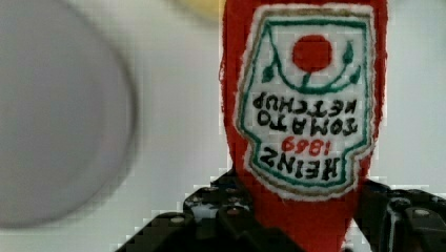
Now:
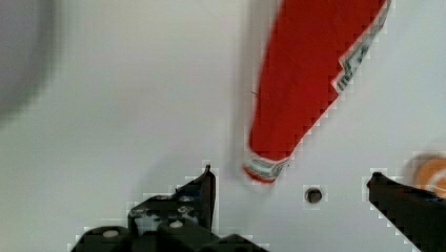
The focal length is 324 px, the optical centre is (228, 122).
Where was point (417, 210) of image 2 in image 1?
on the gripper
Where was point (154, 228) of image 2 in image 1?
on the gripper
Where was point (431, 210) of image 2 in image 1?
on the gripper
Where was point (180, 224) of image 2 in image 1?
on the gripper
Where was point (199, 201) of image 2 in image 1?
on the gripper
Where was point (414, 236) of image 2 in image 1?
on the gripper
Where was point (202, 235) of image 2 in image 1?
on the gripper
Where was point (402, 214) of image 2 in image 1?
on the gripper
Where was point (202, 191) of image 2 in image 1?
on the gripper
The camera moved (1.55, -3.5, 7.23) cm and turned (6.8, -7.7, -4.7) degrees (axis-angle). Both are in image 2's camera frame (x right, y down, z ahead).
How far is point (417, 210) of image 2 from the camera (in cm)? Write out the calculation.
Same point in image 1: it moves with the camera, so can't triangulate
Depth ≈ 13.0 cm
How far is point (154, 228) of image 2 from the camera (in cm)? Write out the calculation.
Same point in image 1: it moves with the camera, so can't triangulate
Depth ≈ 10.6 cm
